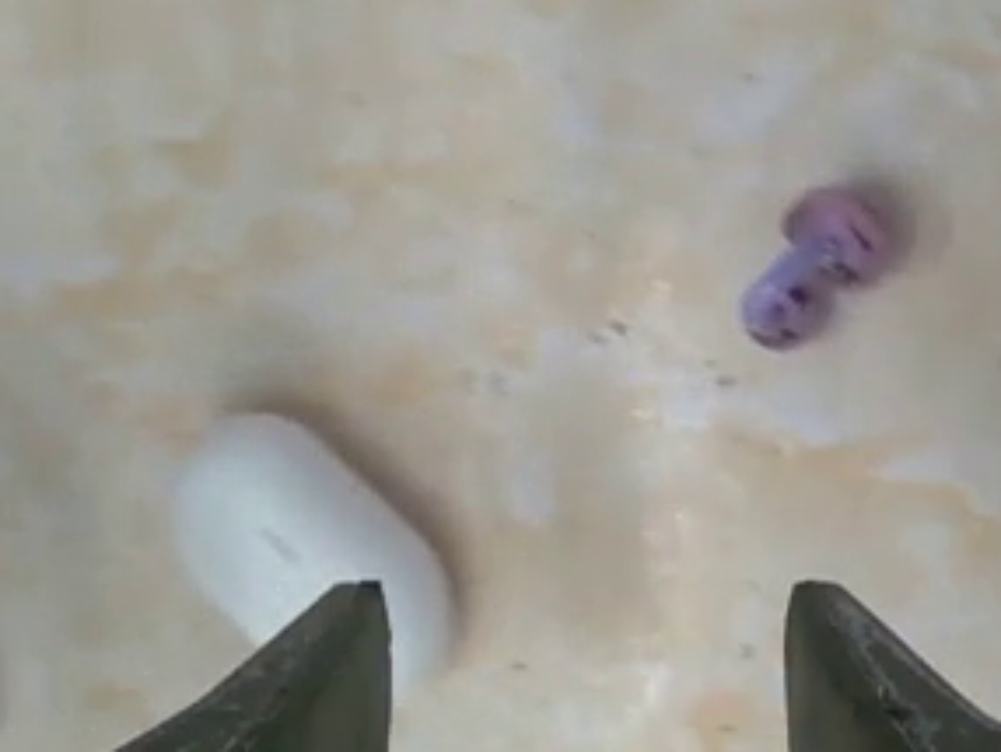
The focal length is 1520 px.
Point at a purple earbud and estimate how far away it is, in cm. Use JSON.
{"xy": [838, 257], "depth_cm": 23.5}
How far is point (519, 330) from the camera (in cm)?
28.0
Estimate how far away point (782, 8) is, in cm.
24.7
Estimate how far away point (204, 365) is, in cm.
31.9
